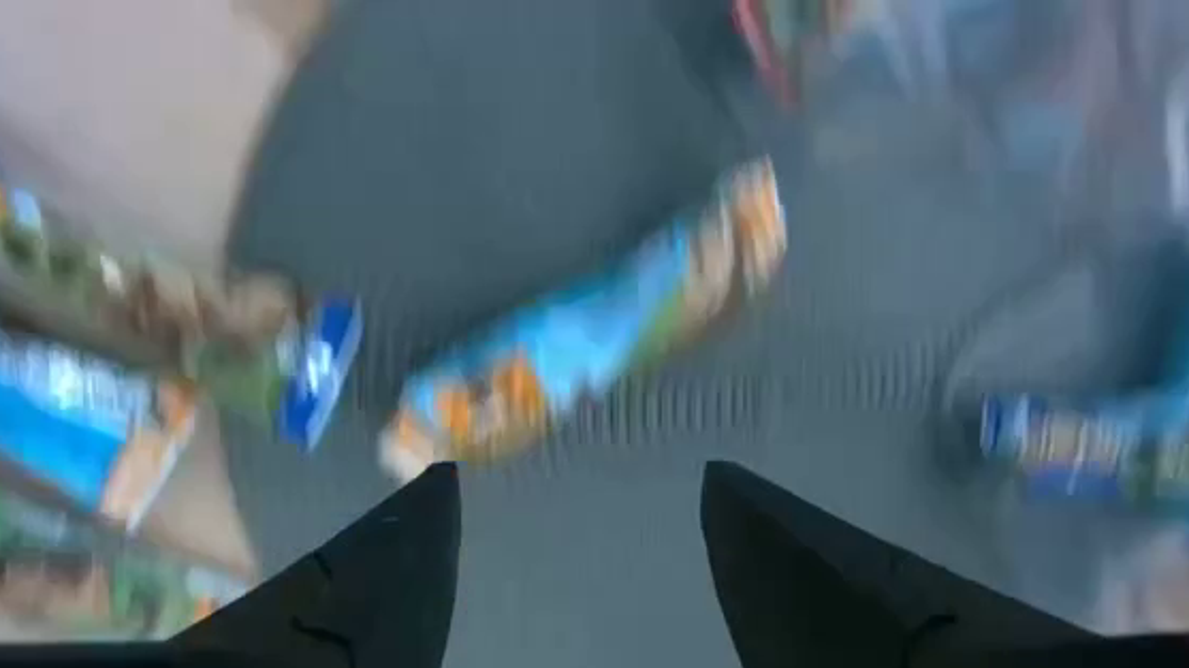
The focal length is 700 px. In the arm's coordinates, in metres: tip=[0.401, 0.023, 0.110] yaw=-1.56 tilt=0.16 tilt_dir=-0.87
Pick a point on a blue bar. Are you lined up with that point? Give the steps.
Blue bar: pixel (590, 346)
Where the gripper would land: (531, 364)
Error right in the picture ≈ 0.017 m
Error up in the picture ≈ 0.005 m
Picture right, in the arm's axes = (cos(yaw), sin(yaw)) = (cos(-1.56), sin(-1.56)) = (0.011, -1.000)
Picture up, in the arm's axes = (-sin(yaw), cos(yaw)) = (1.000, 0.011)
Move = error right * picture right + error up * picture up = 0.017 * (0.011, -1.000) + 0.005 * (1.000, 0.011) = (0.005, -0.017) m
Goal = tip + move = (0.401, 0.023) + (0.005, -0.017) = (0.406, 0.006) m
Length of the move = sqrt(0.005^2 + (-0.017)^2) = 0.018 m
Lined up (within 0.02 m)? 0.018 < 0.02, so yes
